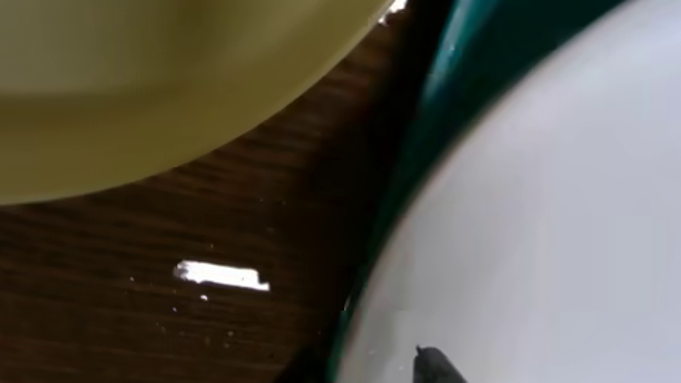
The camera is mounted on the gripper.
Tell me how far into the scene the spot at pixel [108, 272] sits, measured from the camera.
approx. 11.9 cm
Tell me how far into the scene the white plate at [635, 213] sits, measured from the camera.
approx. 12.0 cm
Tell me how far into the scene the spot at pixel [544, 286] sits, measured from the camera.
approx. 12.3 cm
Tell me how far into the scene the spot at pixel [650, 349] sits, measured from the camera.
approx. 13.9 cm
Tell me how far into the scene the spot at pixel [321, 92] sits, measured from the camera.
approx. 10.6 cm
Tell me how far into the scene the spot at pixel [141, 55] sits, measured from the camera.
approx. 9.8 cm
